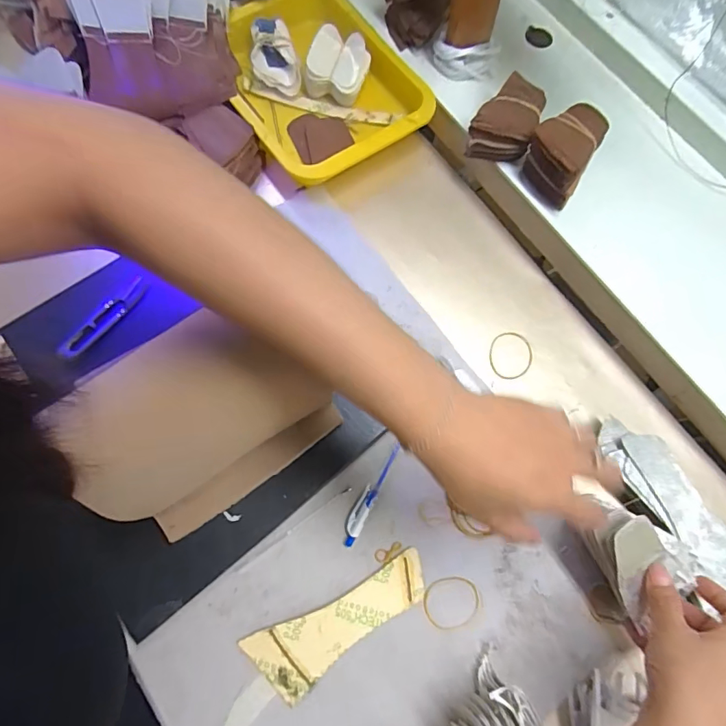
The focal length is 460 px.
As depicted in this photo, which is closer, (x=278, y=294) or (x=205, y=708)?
(x=278, y=294)

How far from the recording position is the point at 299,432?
0.403 metres

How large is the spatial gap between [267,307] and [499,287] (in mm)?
344

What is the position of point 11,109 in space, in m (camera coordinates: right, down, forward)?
(-0.137, -0.099, 0.180)

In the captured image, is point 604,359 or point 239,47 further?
point 239,47

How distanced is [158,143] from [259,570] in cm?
33.9

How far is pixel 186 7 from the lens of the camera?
1.613 feet

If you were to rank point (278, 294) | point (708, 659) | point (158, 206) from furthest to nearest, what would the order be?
1. point (708, 659)
2. point (278, 294)
3. point (158, 206)

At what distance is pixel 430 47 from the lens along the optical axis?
0.545m

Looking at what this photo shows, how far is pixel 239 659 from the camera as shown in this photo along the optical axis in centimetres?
37.8

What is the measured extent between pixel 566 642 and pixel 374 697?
0.169 meters

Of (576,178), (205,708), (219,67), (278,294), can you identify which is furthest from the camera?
(219,67)

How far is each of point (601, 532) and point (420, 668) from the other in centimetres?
18.5

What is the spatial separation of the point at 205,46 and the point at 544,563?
2.066ft

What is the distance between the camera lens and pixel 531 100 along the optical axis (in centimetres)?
48.7

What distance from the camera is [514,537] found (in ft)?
0.950

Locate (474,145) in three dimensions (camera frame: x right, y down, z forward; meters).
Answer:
(0.118, -0.230, 0.487)

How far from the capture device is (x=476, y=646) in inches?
15.37

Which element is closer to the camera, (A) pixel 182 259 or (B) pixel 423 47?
(A) pixel 182 259

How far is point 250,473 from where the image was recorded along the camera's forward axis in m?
0.395

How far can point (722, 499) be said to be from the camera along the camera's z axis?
43.1 centimetres

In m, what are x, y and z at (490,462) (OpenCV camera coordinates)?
(0.071, 0.055, 0.255)

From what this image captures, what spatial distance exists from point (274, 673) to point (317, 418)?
20.8 centimetres
